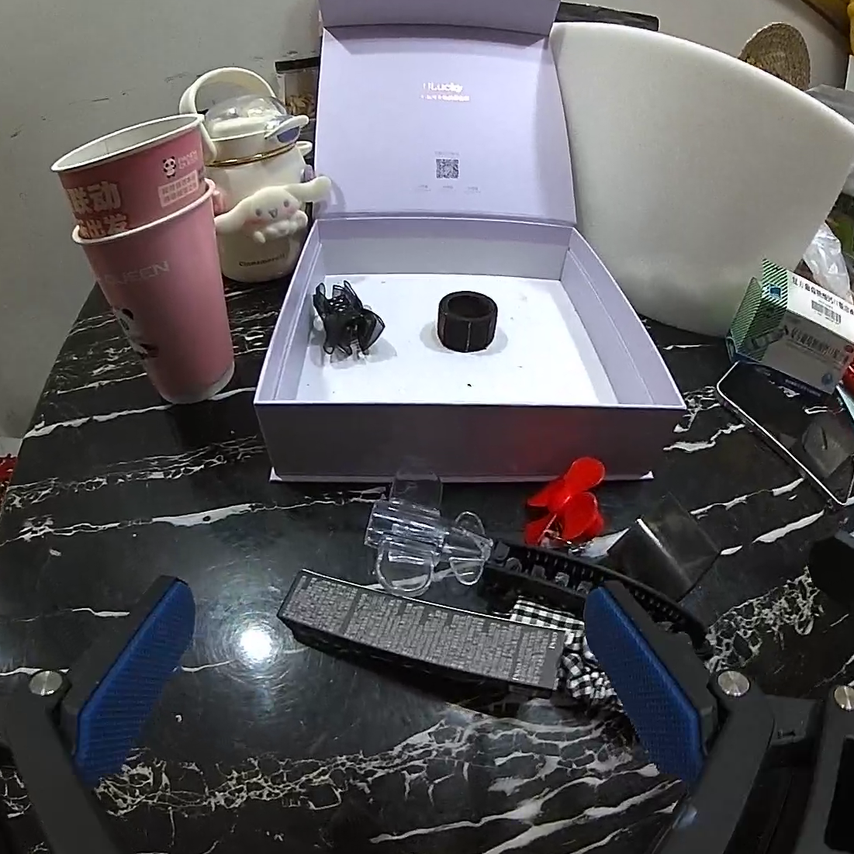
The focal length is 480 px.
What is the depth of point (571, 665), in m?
0.168
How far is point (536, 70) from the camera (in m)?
0.329
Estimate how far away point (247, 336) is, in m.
0.351
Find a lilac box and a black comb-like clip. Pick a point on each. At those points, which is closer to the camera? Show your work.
Lilac box: at (440, 144), depth ≈ 34.5 cm
Black comb-like clip: at (350, 323), depth ≈ 31.1 cm
Comparison: 31.1 < 34.5
Closer to the camera: black comb-like clip
